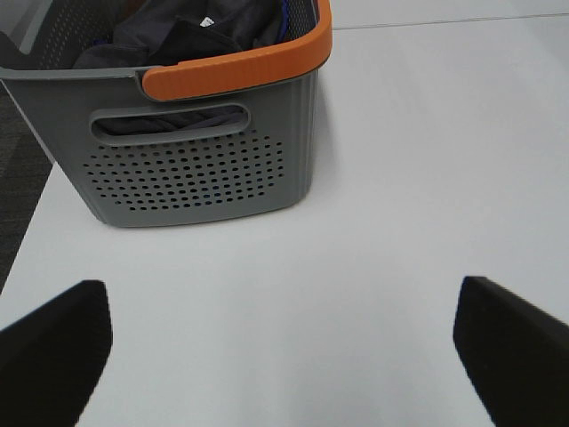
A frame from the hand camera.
(1) How far away from the viewer does the grey basket located at [78, 153] sit? [mm]
Solution: 360 millimeters
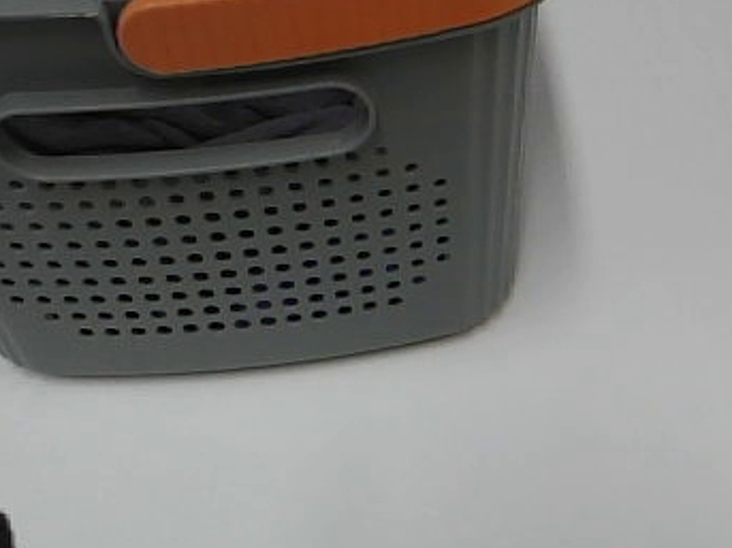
(2) How far away from the viewer does the grey basket located at [248, 244] sit? [mm]
Solution: 387 millimeters
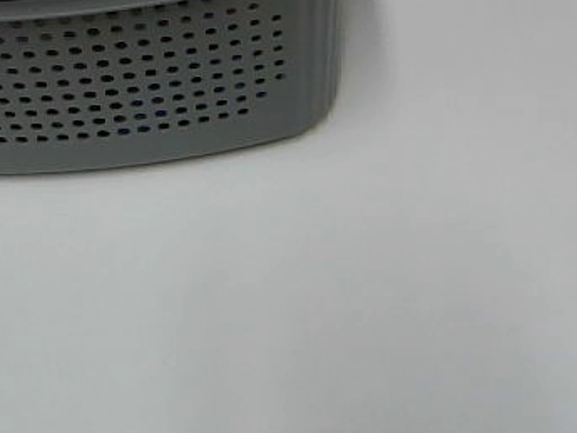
(3) How far away from the viewer does the surface at [258, 142] sit? [mm]
Solution: 456 millimeters
